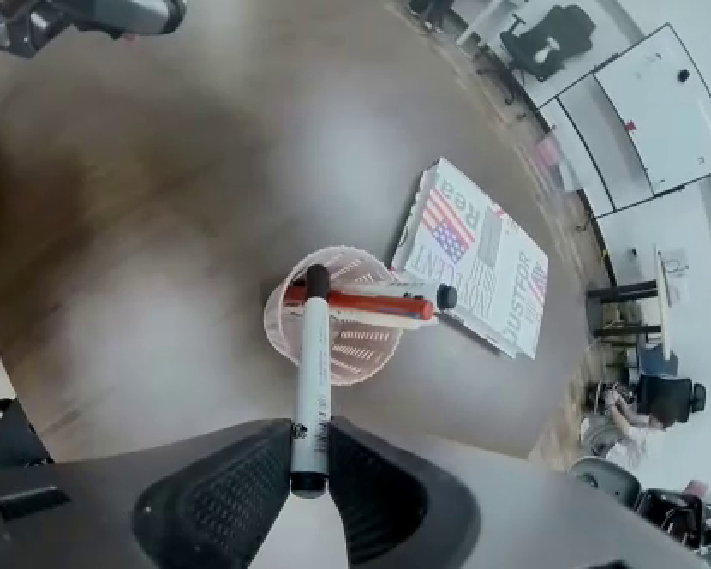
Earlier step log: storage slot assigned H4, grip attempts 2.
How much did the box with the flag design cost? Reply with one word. Unknown
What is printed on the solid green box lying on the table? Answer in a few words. The box is mostly white, not green.
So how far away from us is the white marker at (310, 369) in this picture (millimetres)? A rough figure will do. 121 millimetres from the camera.
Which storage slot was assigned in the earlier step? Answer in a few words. Slot H4
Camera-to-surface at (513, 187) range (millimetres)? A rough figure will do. Looks like 445 millimetres.
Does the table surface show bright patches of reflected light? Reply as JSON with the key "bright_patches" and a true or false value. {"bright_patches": true}
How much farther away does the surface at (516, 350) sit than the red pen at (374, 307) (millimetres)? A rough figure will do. 179 millimetres.
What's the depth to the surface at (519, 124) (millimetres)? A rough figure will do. About 2143 millimetres from the camera.
